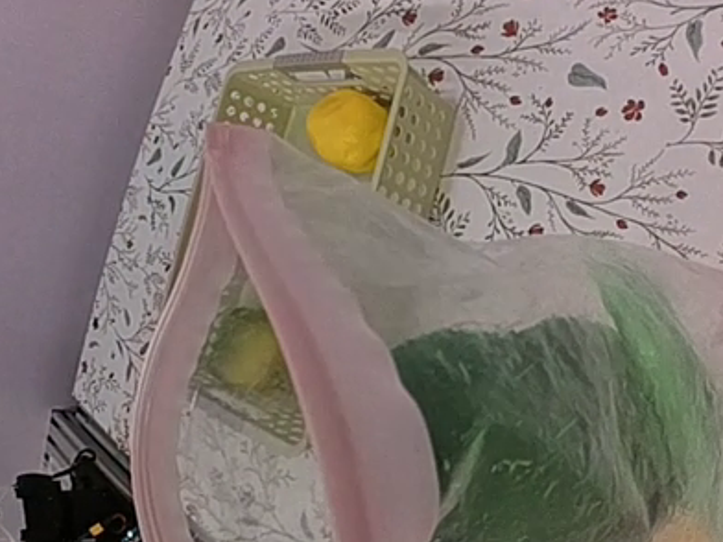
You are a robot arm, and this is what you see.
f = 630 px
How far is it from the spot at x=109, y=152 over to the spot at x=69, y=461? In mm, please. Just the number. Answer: 435
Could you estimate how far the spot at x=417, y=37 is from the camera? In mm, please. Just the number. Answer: 523
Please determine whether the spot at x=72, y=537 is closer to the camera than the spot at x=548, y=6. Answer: No
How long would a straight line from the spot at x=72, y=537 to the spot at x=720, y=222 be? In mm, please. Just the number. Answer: 707
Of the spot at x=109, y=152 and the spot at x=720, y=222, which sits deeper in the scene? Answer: spot at x=109, y=152
